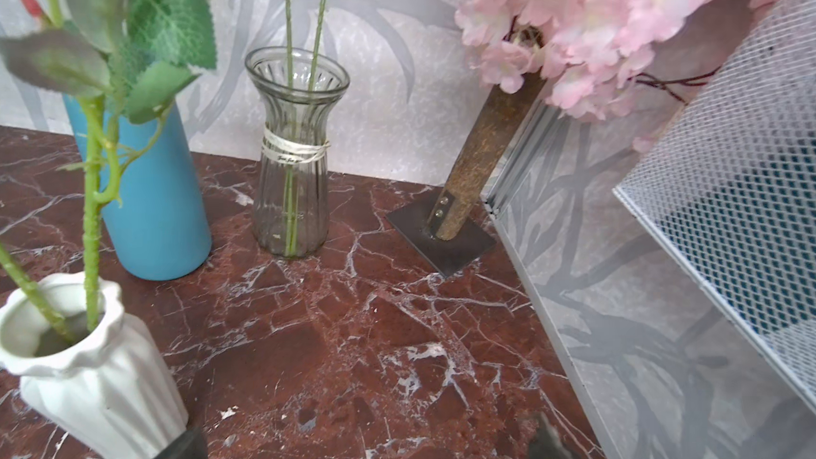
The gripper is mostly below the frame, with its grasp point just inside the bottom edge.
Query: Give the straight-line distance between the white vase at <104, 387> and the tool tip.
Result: 161 millimetres
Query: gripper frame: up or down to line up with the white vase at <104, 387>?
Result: down
